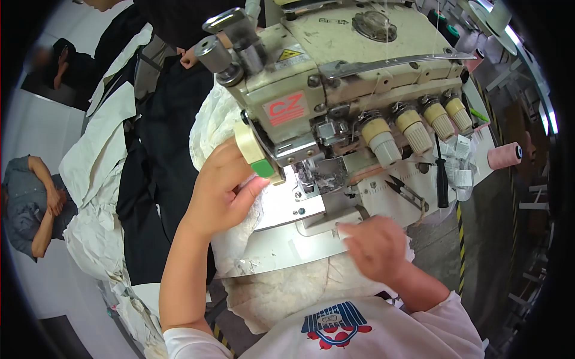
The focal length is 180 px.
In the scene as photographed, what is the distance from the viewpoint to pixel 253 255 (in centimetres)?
31.4

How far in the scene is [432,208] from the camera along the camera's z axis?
0.822 feet

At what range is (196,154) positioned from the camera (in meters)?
0.245

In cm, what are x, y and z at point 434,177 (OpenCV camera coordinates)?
(28.2, -0.2, 25.5)

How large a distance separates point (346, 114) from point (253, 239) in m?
0.269

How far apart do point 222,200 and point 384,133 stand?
15.9 centimetres

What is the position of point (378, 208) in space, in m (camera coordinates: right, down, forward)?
(0.162, 0.051, 0.276)

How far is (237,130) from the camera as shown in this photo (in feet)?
0.395

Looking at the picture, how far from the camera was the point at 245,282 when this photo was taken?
39.6 cm

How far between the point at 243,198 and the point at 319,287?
27.2 centimetres

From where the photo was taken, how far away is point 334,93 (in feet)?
0.337

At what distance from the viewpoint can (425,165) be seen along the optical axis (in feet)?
0.862

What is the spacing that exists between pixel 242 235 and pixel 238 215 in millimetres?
49

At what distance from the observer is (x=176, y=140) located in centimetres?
33.4

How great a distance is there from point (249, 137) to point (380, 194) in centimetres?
25.2

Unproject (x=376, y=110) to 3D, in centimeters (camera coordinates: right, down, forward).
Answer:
(7.1, -5.1, 11.9)

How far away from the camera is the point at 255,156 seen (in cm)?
12.5
